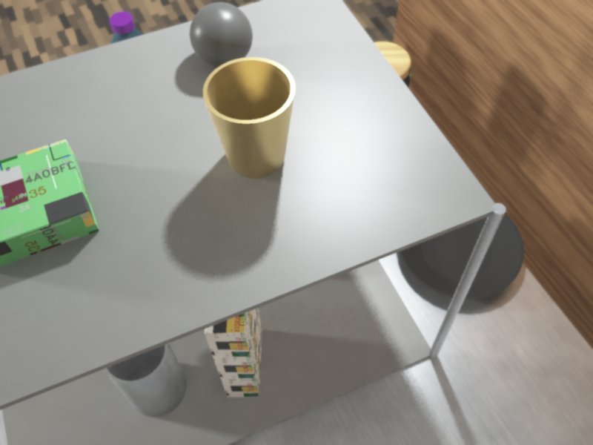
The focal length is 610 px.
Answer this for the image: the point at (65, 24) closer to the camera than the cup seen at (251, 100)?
no

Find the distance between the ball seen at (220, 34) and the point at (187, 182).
134 millimeters

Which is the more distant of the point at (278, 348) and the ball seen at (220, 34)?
the point at (278, 348)

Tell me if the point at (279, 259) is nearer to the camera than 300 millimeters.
no

